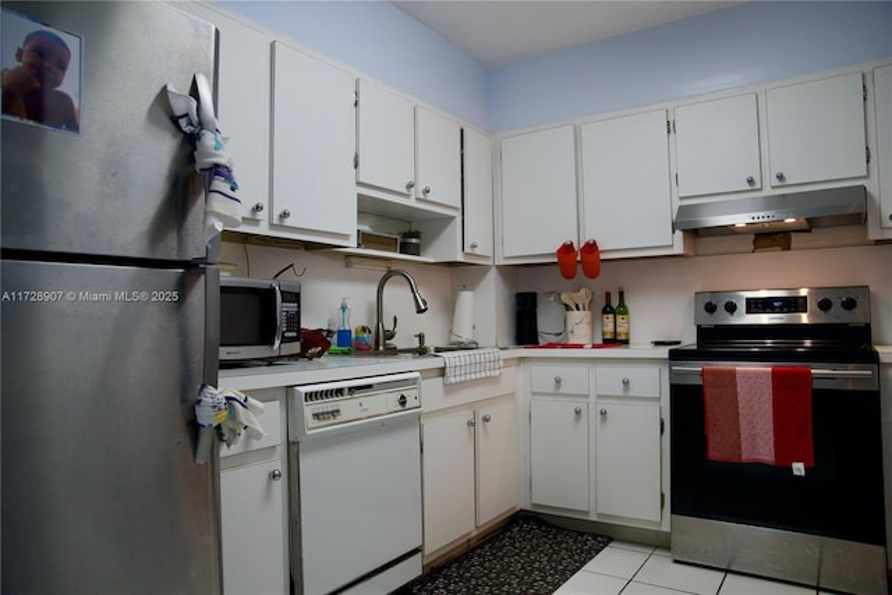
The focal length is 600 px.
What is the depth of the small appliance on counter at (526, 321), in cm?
361.1
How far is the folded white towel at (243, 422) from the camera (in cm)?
125.1
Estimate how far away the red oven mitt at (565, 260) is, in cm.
324.0
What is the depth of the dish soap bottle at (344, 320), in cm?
279.7
